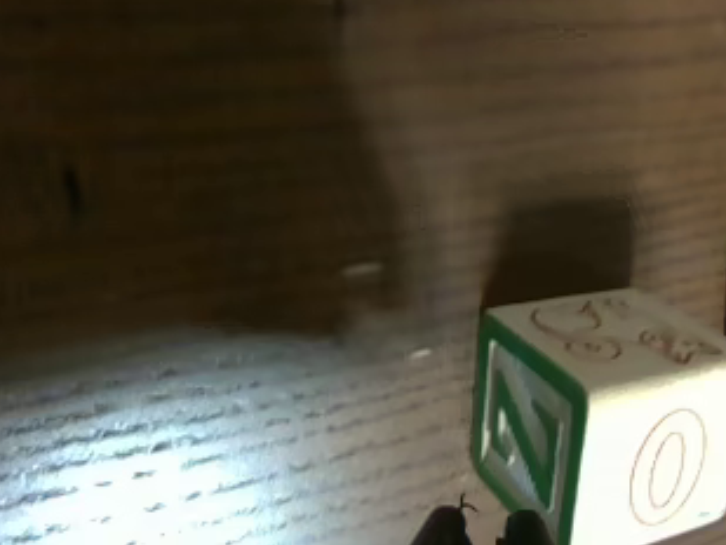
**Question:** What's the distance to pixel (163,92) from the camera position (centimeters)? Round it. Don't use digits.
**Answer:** Ten centimetres

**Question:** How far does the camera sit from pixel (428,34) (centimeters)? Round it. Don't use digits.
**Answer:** Ten centimetres

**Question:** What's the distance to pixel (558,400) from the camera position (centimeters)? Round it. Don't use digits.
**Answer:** Ten centimetres

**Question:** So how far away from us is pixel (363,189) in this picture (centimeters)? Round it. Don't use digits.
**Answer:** Eleven centimetres

